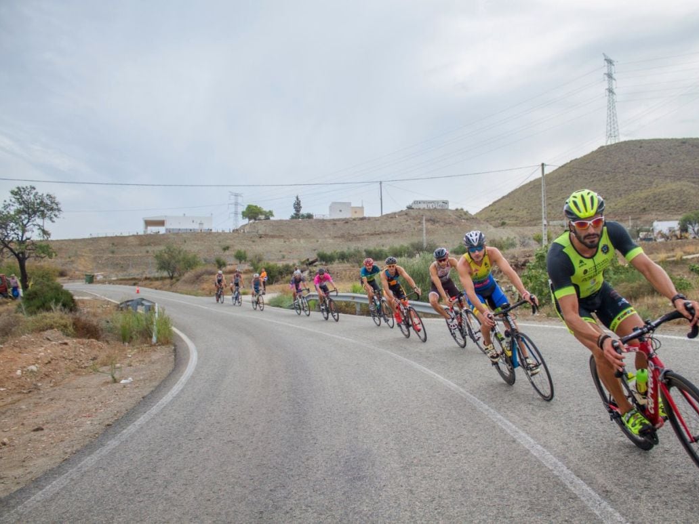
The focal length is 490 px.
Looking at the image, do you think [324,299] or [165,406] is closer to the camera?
[165,406]

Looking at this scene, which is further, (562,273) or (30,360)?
(30,360)

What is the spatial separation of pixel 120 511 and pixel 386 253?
6126 cm

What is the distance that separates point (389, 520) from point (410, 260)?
19.8 metres

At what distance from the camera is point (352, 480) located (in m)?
4.00

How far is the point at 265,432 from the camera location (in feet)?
18.1

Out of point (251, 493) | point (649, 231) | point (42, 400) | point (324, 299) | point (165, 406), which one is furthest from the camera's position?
point (649, 231)

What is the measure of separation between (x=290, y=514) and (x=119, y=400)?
568 cm

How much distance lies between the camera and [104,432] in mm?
6224

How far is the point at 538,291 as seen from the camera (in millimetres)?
15633

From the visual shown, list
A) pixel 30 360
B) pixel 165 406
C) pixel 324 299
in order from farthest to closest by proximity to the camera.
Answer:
pixel 324 299
pixel 30 360
pixel 165 406

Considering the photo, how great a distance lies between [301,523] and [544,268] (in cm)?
1527

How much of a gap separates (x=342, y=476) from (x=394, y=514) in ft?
2.67

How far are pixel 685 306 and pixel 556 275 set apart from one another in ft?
3.28

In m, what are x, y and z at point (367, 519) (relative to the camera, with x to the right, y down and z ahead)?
(0.12, 1.75, 3.35)

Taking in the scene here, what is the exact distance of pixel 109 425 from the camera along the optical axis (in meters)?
6.55

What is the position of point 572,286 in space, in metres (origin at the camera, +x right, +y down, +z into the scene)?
(1.89, 0.21, 4.17)

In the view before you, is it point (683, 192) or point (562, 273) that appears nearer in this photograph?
point (562, 273)

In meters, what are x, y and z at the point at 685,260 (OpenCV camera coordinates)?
(21.70, -0.08, 31.73)

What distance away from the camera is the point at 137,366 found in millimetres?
11395

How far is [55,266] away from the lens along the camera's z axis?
249 ft

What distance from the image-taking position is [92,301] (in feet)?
99.3

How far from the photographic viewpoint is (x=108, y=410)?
754 cm
